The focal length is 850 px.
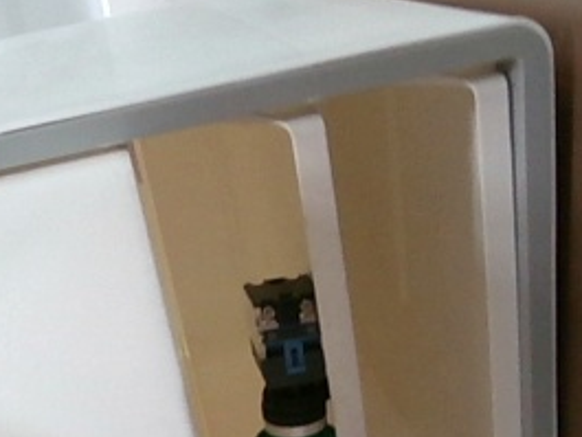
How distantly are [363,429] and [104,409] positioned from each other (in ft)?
0.735

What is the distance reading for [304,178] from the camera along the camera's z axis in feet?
0.971

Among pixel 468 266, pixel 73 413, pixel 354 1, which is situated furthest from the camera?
pixel 354 1

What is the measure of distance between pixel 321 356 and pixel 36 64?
0.199 metres

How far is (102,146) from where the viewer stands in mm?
271

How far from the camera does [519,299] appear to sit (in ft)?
1.084

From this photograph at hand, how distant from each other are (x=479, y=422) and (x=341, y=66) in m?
0.185

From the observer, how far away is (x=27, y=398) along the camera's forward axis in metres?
0.128

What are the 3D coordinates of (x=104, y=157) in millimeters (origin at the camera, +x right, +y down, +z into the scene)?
(-59, -19, 272)

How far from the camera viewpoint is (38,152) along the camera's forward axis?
26.7 cm

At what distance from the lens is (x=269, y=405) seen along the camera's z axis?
372 millimetres

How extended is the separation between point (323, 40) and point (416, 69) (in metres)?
0.048

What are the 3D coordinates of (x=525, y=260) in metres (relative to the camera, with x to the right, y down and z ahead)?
(0.087, 0.016, 0.321)

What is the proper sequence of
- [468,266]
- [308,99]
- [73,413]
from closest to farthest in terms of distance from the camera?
[73,413]
[308,99]
[468,266]

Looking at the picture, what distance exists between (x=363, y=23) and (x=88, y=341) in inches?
9.37

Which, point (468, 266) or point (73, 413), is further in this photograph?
point (468, 266)

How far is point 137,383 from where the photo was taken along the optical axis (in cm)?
12.9

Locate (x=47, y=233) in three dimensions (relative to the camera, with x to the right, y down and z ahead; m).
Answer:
(-0.059, 0.004, 0.205)

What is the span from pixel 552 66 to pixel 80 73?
0.185m

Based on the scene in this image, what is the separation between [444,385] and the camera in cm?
40.5

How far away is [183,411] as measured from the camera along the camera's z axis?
0.393 feet

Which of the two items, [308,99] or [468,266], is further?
[468,266]
